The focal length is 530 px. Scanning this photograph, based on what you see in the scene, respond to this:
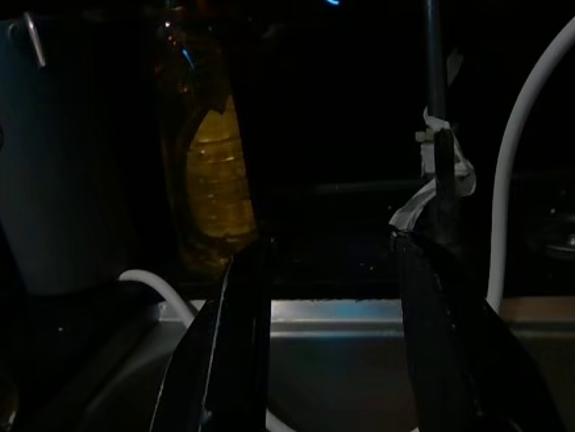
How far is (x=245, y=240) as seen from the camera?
0.49 meters

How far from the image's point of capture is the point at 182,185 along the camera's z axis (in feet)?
1.58

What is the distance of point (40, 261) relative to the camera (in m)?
0.47

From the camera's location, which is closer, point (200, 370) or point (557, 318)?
point (200, 370)

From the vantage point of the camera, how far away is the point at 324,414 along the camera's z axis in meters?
0.44

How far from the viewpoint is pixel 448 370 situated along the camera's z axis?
78 millimetres

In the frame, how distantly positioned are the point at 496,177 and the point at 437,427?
1.003 ft

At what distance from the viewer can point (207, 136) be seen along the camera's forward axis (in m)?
0.46

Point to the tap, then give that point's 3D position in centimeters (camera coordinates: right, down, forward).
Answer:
[441, 61], at (11.9, -12.0, 39.9)

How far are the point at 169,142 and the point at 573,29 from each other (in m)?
0.33

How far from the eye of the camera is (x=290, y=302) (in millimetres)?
448

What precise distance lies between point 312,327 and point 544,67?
25.9cm

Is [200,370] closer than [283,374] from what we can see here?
Yes

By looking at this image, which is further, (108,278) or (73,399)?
(108,278)

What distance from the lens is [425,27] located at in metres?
0.39

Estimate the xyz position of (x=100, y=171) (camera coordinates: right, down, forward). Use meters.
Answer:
(-0.169, -0.041, 0.476)

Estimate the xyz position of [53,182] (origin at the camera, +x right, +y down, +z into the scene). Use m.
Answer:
(-0.201, -0.030, 0.452)

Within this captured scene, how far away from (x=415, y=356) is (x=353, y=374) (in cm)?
35.2
